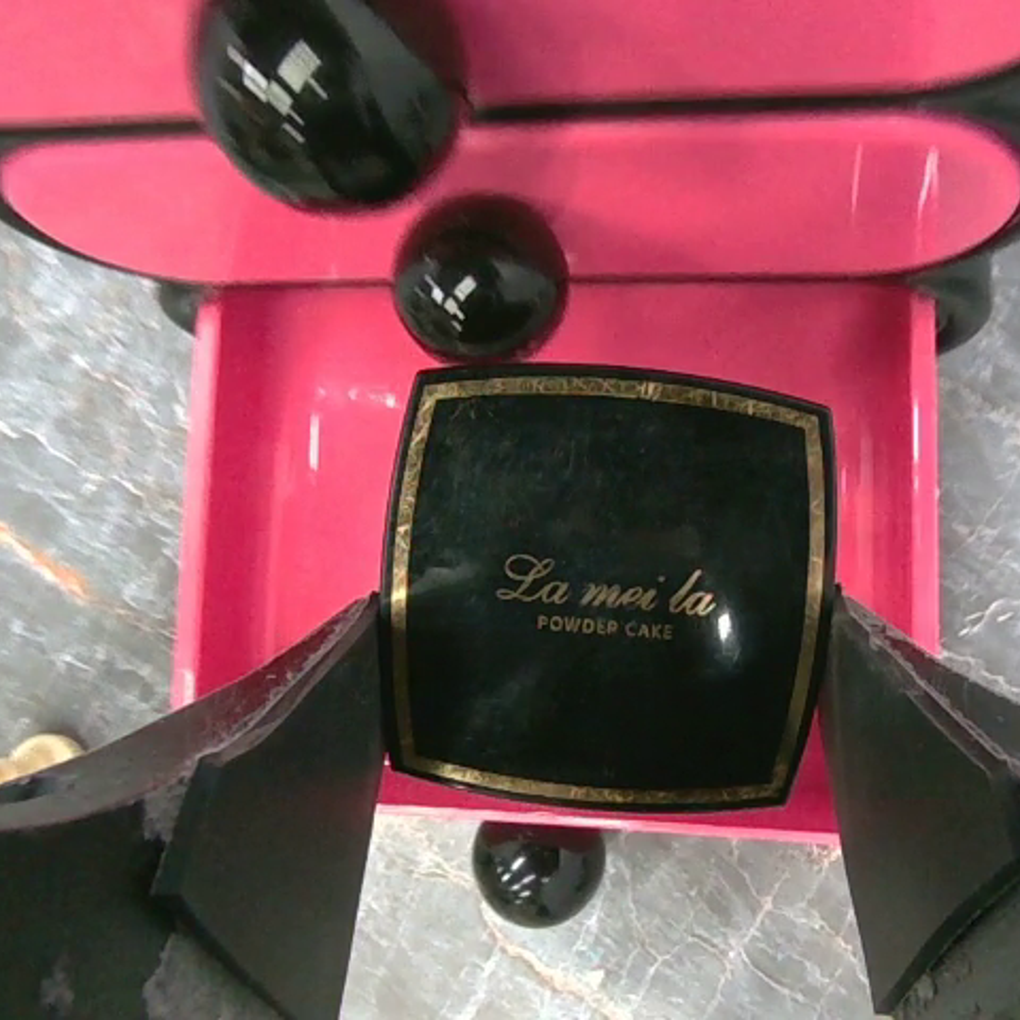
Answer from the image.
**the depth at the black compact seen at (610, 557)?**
12.9 cm

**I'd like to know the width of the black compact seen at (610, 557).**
6.3 cm

